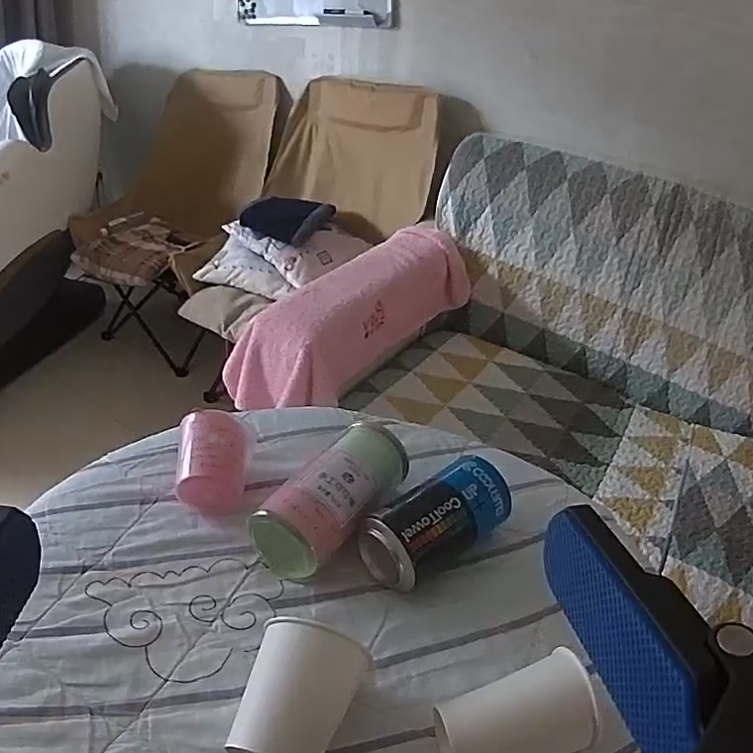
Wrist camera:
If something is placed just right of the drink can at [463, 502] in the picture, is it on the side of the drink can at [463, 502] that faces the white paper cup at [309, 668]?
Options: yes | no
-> no
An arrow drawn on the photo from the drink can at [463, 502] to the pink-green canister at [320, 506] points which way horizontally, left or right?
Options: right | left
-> left
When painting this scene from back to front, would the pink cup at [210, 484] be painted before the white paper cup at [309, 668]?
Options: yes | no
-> yes
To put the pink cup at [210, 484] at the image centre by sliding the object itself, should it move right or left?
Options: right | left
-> right
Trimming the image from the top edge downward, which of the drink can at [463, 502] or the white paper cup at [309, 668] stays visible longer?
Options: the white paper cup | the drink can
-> the white paper cup
